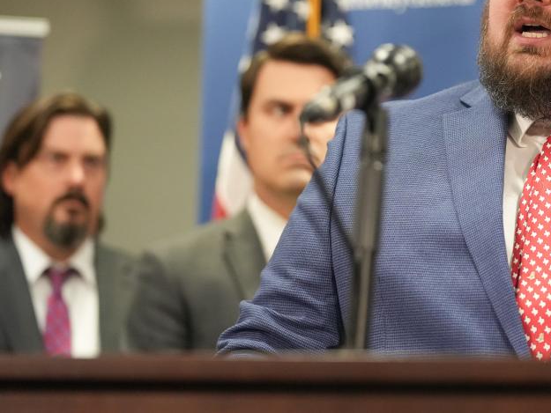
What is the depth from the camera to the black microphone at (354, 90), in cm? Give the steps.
Opposite edges: (304, 107), (422, 70)
Real size across the line of sight ≈ 18.9 cm
Size in the image = √((422 - 304)² + (107 - 70)²) = 124 px
Focal length ≈ 2330 px
Depth = focal length × real size / size in the image = 2330 × 18.9 / 124 = 355.1 cm
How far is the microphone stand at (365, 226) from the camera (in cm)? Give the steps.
Opposite edges: (376, 103), (356, 350)
Real size across the line of sight ≈ 37.1 cm
Size in the image = √((376 - 356)² + (350 - 103)²) = 248 px
Depth = focal length × real size / size in the image = 2330 × 37.1 / 248 = 348.6 cm
